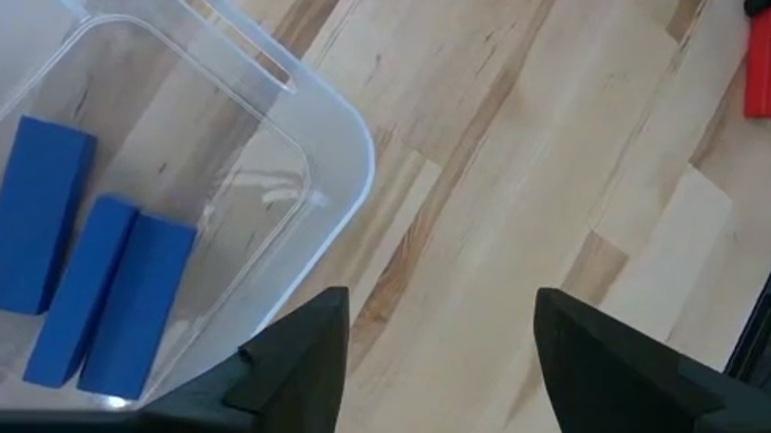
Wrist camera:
- If a cord tied at the lens exactly reached the blue bar block near (161, 238), would it be too short for the red block near (770, 95)?
Options: no | yes
- yes
- Rotating the image by a full turn, which half holds the red block near (770, 95), right or left?
Options: right | left
- right
- Pulled directly away from the camera, would the blue bar block near (161, 238) lead the way ahead of the red block near (770, 95)?
Options: no | yes
- no
- Scanning the picture left to right like English text, which would you reach first, the blue bar block near (161, 238) or the red block near (770, 95)?
Options: the blue bar block | the red block
- the blue bar block
